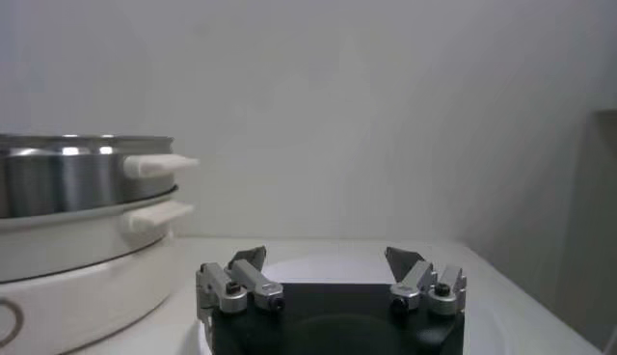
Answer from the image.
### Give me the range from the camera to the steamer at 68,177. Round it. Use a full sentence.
The steamer at 68,177 has a depth from the camera of 30 cm.

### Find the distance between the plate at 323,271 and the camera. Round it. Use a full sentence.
The plate at 323,271 sits 48 cm from the camera.

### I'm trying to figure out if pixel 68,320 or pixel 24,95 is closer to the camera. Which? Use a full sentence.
Comparing how far pixel 68,320 and pixel 24,95 are from the camera, the nearer is pixel 68,320.

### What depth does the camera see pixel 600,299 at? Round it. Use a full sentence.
Pixel 600,299 lies at roughly 66 cm from the camera.

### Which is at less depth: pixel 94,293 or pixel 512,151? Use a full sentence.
Weighing pixel 94,293 against pixel 512,151 for camera distance, the nearer is pixel 94,293.

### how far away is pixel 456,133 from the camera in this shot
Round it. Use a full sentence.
The camera sees pixel 456,133 at a depth of 64 cm.

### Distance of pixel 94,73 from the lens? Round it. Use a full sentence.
The camera sees pixel 94,73 at a depth of 69 cm.

